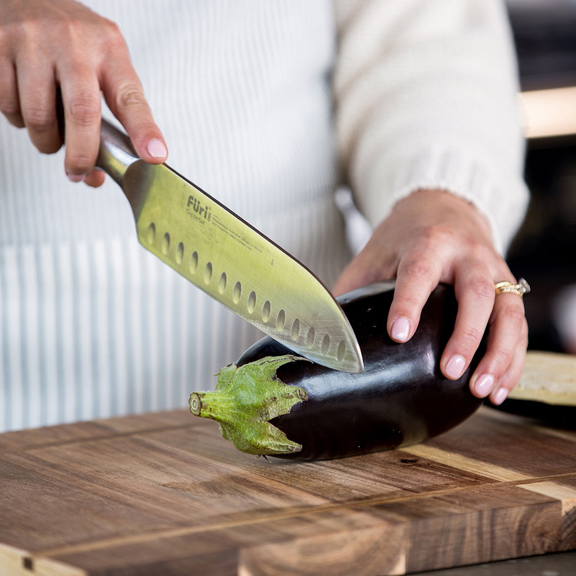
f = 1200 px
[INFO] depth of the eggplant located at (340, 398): 67.6 cm
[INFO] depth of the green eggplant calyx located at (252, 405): 66.5 cm
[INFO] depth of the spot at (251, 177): 93.8 cm
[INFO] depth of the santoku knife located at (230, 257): 68.7 cm
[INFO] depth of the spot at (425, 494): 63.6 cm
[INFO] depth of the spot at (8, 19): 70.0 cm
